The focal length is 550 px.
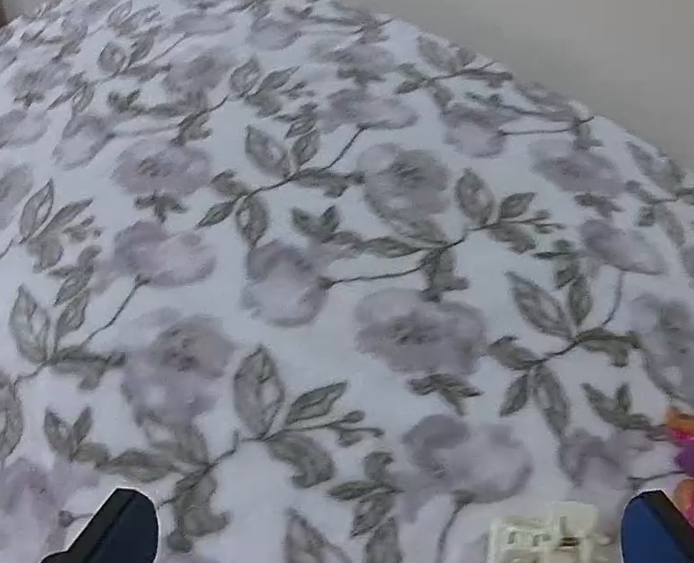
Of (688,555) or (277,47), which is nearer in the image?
(688,555)

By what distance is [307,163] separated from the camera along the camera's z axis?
0.372 m

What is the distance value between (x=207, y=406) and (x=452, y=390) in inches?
5.02

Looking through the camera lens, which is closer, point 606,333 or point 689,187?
point 606,333

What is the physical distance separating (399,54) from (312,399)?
33.1 cm

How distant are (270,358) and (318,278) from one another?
0.058 meters

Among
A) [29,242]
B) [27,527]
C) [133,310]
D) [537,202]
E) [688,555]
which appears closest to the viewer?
[688,555]

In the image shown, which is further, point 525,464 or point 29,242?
point 29,242

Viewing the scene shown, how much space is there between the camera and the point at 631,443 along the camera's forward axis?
0.267m

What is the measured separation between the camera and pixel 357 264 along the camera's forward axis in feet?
1.067

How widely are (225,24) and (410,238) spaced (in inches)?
12.20

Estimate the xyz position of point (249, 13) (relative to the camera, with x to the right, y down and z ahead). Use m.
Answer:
(-0.100, -0.269, 0.497)

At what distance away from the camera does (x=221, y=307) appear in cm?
30.2

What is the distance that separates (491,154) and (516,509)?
0.256 metres

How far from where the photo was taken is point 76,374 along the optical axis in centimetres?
27.2

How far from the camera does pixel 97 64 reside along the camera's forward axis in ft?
1.450

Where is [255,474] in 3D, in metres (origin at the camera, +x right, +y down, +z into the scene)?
(-0.045, 0.091, 0.249)

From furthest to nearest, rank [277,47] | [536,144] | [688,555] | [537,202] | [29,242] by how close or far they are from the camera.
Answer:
[277,47]
[536,144]
[537,202]
[29,242]
[688,555]

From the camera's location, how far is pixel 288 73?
0.434 meters

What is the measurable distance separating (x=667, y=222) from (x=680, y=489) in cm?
21.4

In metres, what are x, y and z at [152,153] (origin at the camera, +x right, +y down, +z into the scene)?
(-0.140, -0.094, 0.372)

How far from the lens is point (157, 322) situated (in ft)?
0.963

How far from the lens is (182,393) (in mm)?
271
